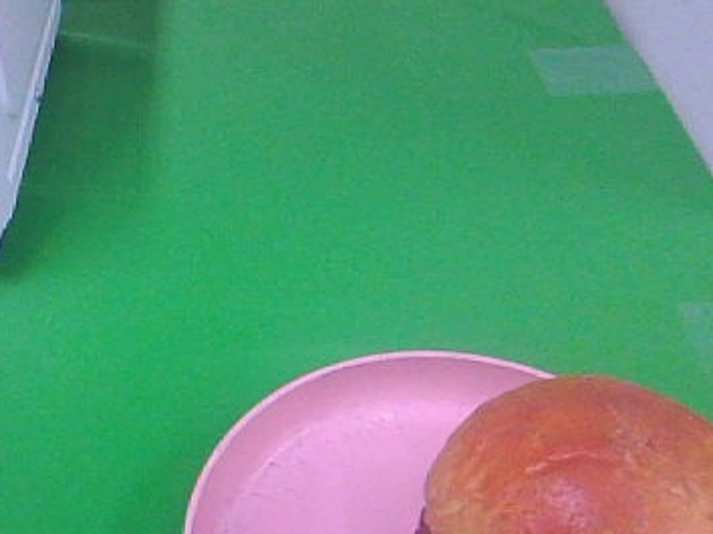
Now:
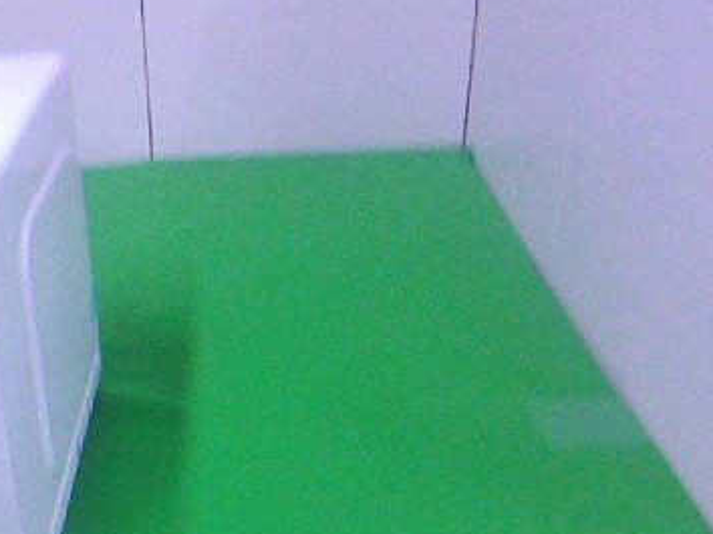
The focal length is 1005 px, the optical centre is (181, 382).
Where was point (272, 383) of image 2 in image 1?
[252, 30]
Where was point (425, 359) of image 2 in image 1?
[421, 3]
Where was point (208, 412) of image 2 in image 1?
[180, 60]
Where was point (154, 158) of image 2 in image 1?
out of view
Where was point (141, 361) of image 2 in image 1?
[107, 7]
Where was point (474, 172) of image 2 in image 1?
out of view
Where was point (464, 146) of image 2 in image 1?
out of view
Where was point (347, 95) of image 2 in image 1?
out of view
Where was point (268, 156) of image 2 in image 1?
out of view
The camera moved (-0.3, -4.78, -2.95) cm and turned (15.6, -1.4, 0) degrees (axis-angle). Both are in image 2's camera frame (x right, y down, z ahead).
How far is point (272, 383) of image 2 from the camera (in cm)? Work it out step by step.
In image 1: (252, 30)
Lens distortion: small
Without the rotation = (252, 30) rotated by (-15.6, 1.4, 0) degrees = (272, 317)
Parallax in y = 317 − 383 = -66 px
Pixels from centre = 317 − 382 = -65 px
Depth = (focal length × move down − pixels from centre × move ahead) / parallax = (1005 × (-4.78) − (-65) × (-2.95)) / (-66) = (-4803.9 − 191.75) / (-66) = -4995.65 / (-66) = 75.7 cm
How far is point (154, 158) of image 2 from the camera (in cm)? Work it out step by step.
In image 1: out of view, so can't triangulate
Depth ≈ 118.4 cm
